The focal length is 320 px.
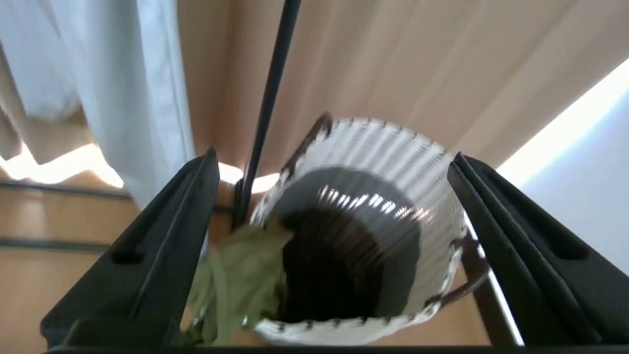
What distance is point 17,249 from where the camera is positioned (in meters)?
0.722

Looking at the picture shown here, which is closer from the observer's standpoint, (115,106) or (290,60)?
(115,106)

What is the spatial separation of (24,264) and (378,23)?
93.9 centimetres

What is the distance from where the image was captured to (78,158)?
853mm

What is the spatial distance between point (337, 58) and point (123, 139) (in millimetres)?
441

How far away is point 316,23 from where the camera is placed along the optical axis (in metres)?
0.609

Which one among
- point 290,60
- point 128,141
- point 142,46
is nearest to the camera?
point 142,46

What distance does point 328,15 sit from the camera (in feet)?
1.969

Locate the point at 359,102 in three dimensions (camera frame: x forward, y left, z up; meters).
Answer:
(0.791, -0.112, 0.190)

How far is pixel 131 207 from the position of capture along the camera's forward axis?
2.789 ft

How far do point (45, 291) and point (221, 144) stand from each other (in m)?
0.531

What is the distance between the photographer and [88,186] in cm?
84.1

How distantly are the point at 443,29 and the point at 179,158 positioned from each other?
59.3 centimetres

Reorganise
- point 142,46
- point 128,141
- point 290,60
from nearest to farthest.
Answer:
point 142,46
point 128,141
point 290,60

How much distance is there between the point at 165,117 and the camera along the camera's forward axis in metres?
0.387

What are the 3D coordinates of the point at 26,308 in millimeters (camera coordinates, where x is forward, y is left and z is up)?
(672, 618, -276)

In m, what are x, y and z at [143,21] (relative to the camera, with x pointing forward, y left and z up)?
(0.315, 0.171, 0.159)

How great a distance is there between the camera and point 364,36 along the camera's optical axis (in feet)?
2.132

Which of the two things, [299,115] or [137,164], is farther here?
[299,115]

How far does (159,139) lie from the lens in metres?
0.402

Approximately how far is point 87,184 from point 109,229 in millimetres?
148

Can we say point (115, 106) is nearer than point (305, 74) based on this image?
Yes

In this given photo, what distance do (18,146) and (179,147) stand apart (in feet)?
2.223
